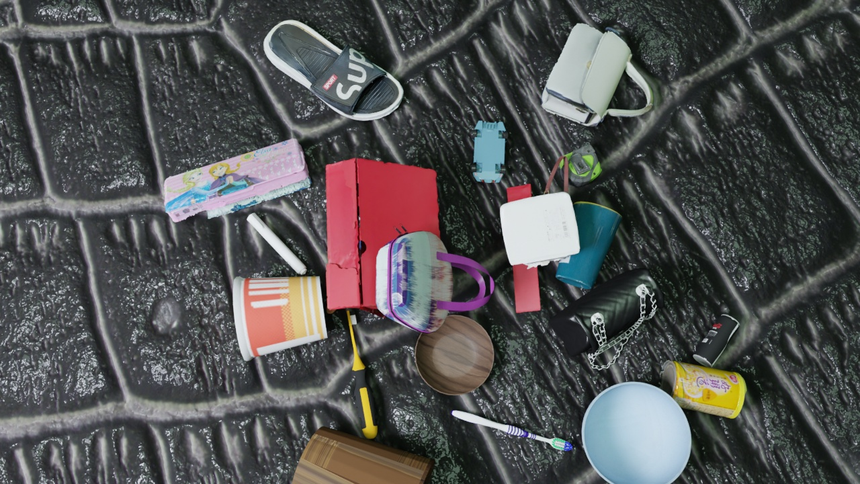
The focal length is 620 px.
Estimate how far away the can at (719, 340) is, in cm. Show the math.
Opposite edges: (732, 316), (700, 364)
Physical size across the view ≈ 8.8 cm
Apparent size = √((732 - 700)² + (364 - 316)²) = 58 px
Depth = focal length · physical size / apparent size = 620 · 8.8 / 58 = 94.1 cm
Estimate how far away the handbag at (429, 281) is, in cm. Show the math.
Opposite edges: (375, 281), (494, 282)
Physical size across the view ≈ 16.4 cm
Apparent size = √((494 - 375)² + (282 - 281)²) = 119 px
Depth = focal length · physical size / apparent size = 620 · 16.4 / 119 = 85.4 cm
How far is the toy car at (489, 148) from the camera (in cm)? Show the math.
Opposite edges: (491, 122), (488, 183)
Physical size across the view ≈ 10.1 cm
Apparent size = √((491 - 488)² + (183 - 122)²) = 61 px
Depth = focal length · physical size / apparent size = 620 · 10.1 / 61 = 102.7 cm
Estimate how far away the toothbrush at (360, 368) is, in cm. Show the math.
Opposite edges: (346, 310), (372, 438)
Physical size across the view ≈ 20.0 cm
Apparent size = √((372 - 346)² + (438 - 310)²) = 131 px
Depth = focal length · physical size / apparent size = 620 · 20.0 / 131 = 94.7 cm
